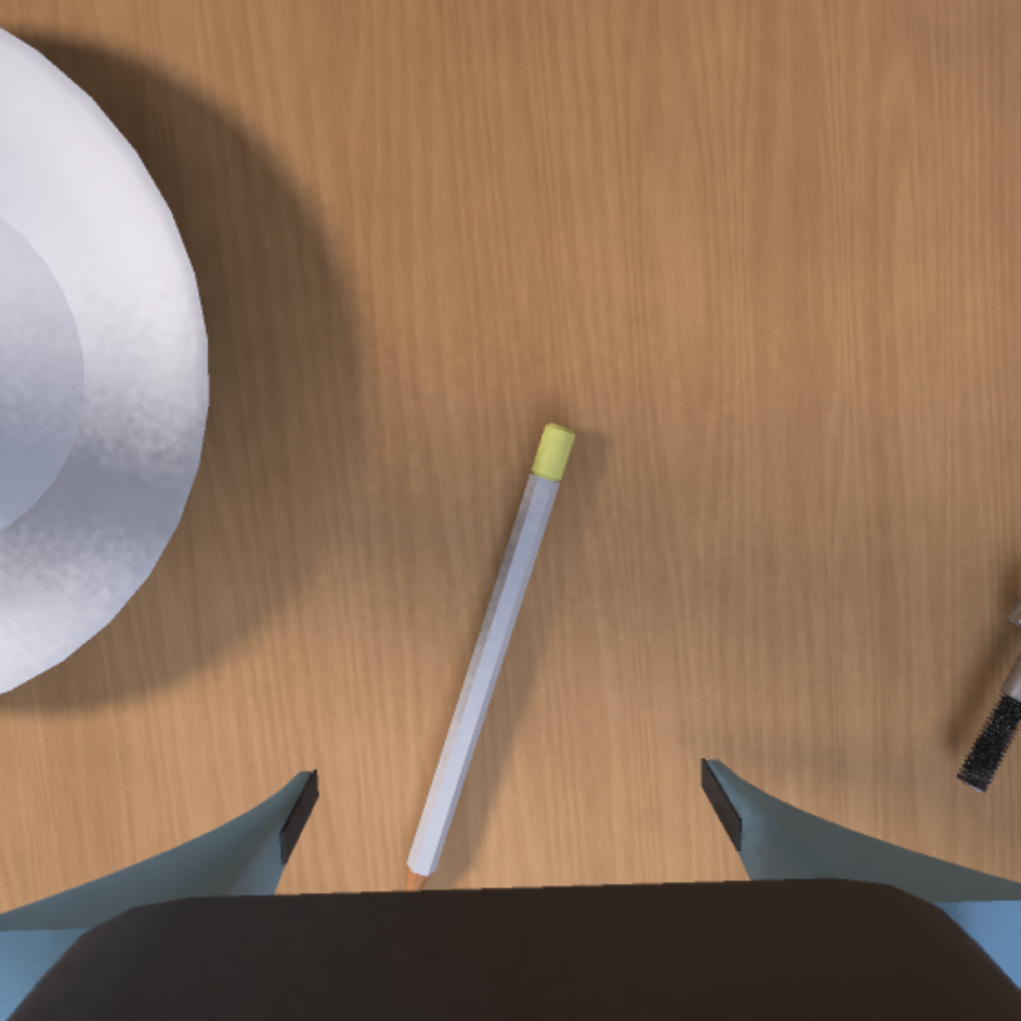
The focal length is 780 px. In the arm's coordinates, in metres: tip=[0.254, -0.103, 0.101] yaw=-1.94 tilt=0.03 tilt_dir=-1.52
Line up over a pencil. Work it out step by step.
Pencil: at (489, 653)
Where the gripper would land: (500, 682)
Gap right in the picture: about -0.003 m
Gap up in the picture: about 0.011 m
Picture right, in the arm's axes = (cos(yaw), sin(yaw)) = (cos(-1.94), sin(-1.94)) = (-0.361, -0.933)
Picture up, in the arm's axes = (-sin(yaw), cos(yaw)) = (0.933, -0.361)
Move = gap right * picture right + gap up * picture up = -0.003 * (-0.361, -0.933) + 0.011 * (0.933, -0.361) = (0.011, -0.001) m
New position = tip + move = (0.254, -0.103) + (0.011, -0.001) = (0.265, -0.104) m
Distance to move = sqrt(0.011^2 + (-0.001)^2) = 0.011 m
Lined up to begin with (within 0.02 m)? 0.011 < 0.02, so yes
